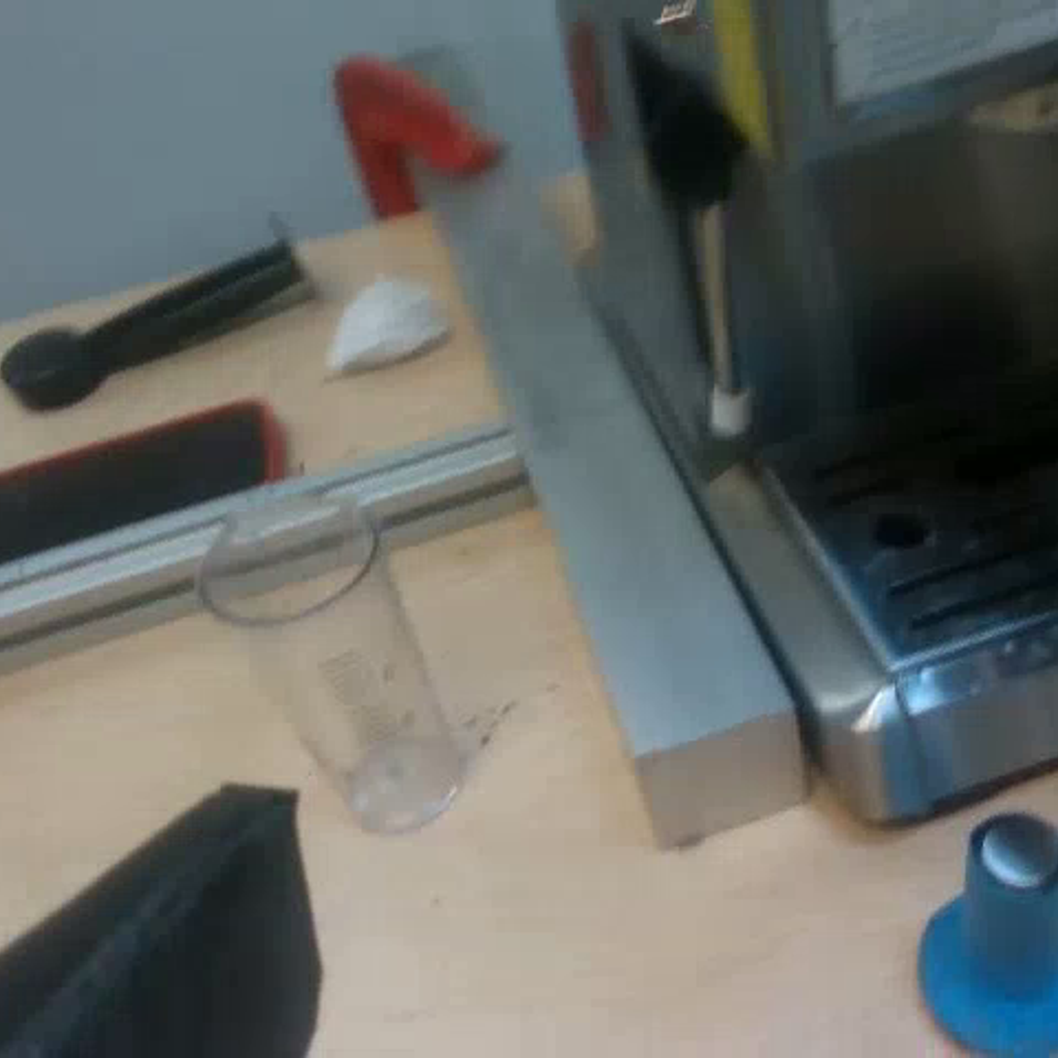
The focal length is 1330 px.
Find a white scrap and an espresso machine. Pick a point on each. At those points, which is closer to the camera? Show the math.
White scrap: at (386, 329), depth ≈ 62.2 cm
Espresso machine: at (1017, 265), depth ≈ 46.0 cm
Compare the depths: 46.0 < 62.2
Closer to the camera: espresso machine
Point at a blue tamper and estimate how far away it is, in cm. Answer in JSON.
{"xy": [1017, 937], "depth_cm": 33.9}
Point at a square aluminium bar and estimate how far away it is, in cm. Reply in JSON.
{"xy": [620, 486], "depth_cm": 47.7}
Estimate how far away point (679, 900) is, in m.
0.414
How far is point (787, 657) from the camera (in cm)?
41.1
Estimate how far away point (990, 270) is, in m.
0.457
